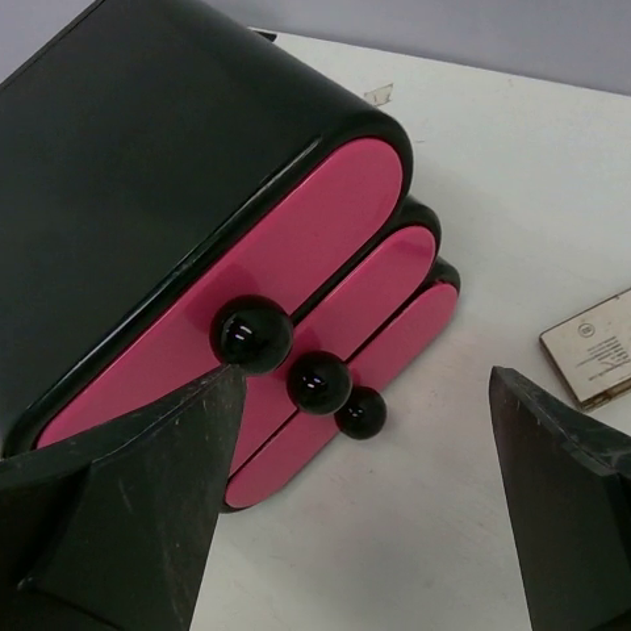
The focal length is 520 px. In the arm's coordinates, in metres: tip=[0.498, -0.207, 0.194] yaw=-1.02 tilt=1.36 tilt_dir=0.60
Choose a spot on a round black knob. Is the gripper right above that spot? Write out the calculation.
Round black knob: at (318, 377)
Going straight down, the gripper lands at: (446, 479)
Offset right in the picture ≈ -0.042 m
Offset up in the picture ≈ 0.031 m
Picture right, in the arm's axes = (cos(yaw), sin(yaw)) = (cos(-1.02), sin(-1.02)) = (0.523, -0.852)
Picture up, in the arm's axes = (-sin(yaw), cos(yaw)) = (0.852, 0.523)
Move = offset right * picture right + offset up * picture up = -0.042 * (0.523, -0.852) + 0.031 * (0.852, 0.523) = (0.004, 0.052) m
Target = tip + move = (0.498, -0.207) + (0.004, 0.052) = (0.502, -0.155) m
Distance to move = sqrt(0.004^2 + 0.052^2) = 0.052 m
Lined up (within 0.02 m)? 0.052 >= 0.02, so no
